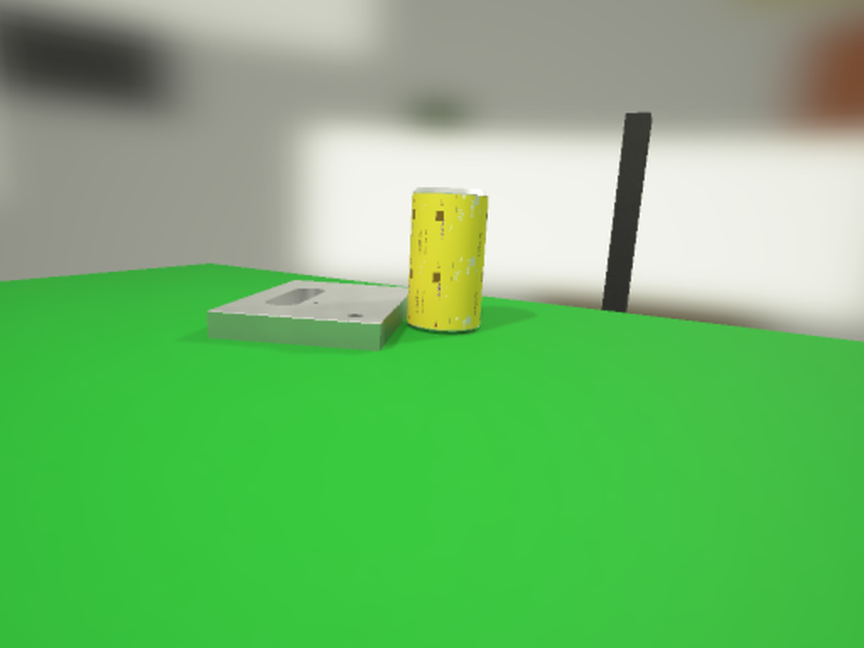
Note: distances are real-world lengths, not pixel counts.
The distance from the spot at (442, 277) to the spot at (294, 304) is 16.3 cm.
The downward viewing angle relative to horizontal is 12 deg.
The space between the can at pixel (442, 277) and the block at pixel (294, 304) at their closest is 0.6 cm.
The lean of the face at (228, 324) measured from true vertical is 0 deg.
